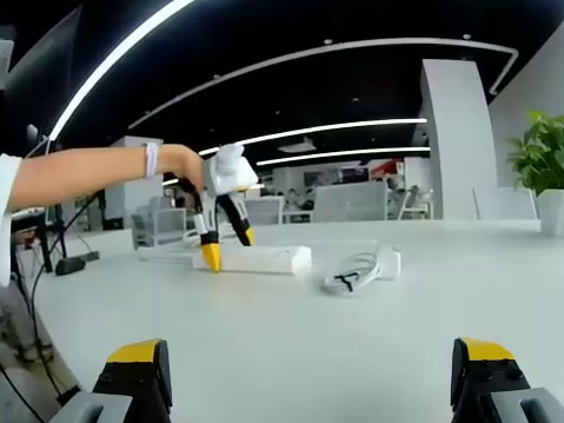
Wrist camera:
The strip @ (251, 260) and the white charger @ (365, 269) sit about 19.1 centimeters from each other.
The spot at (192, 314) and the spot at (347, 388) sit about 18.4 centimeters from each other.
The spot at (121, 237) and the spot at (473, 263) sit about 243.4 centimeters from each other.
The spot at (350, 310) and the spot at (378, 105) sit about 428.5 centimeters from each other.
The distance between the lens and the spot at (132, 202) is 400.3 centimeters.
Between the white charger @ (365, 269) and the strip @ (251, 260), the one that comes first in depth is the white charger.
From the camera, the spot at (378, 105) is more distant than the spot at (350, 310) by 351.1 centimeters.
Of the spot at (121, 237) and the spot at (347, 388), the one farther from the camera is the spot at (121, 237).
